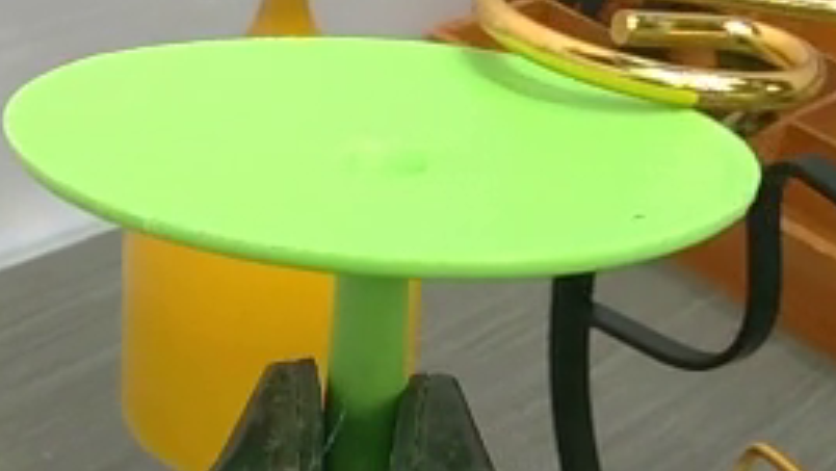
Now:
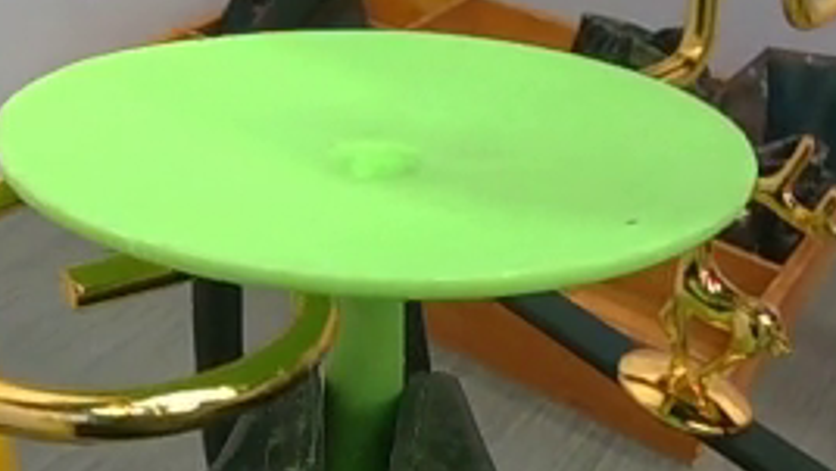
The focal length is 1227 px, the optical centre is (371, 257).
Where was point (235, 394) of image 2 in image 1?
moved
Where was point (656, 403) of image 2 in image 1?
out of view
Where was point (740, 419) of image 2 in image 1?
out of view
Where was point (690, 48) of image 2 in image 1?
out of view
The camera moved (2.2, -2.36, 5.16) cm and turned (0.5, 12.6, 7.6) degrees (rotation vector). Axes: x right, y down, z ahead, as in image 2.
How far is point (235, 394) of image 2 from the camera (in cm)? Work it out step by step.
In image 1: it moved, so can't triangulate
Depth ≈ 10.7 cm
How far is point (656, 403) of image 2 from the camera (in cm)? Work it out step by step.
In image 1: out of view, so can't triangulate
Depth ≈ 20.3 cm
